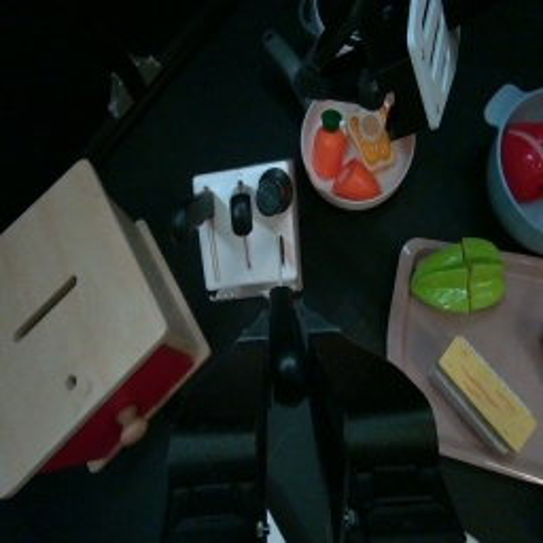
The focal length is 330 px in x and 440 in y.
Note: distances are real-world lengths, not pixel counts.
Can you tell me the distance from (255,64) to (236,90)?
3.6 cm

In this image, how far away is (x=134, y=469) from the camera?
0.335m

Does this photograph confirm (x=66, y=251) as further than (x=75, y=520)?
No

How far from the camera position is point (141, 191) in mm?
407

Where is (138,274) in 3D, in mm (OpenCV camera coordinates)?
(-102, 0, 253)

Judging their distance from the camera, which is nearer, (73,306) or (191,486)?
(191,486)

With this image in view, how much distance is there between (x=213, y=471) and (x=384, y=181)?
0.335 m

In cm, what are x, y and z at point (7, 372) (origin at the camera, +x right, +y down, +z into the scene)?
(-20.2, 5.6, 25.0)

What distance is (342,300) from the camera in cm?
34.3

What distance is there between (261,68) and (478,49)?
0.256 m

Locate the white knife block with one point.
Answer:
(244, 230)

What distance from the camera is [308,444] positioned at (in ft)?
1.038

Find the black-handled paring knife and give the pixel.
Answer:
(274, 194)

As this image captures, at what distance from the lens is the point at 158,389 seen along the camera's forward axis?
306mm

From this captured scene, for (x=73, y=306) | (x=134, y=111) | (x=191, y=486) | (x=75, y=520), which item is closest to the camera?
(x=191, y=486)

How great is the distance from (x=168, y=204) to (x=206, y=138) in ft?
0.254

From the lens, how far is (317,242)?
1.185ft

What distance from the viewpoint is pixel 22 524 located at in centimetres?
34.1

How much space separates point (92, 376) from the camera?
24.1 cm
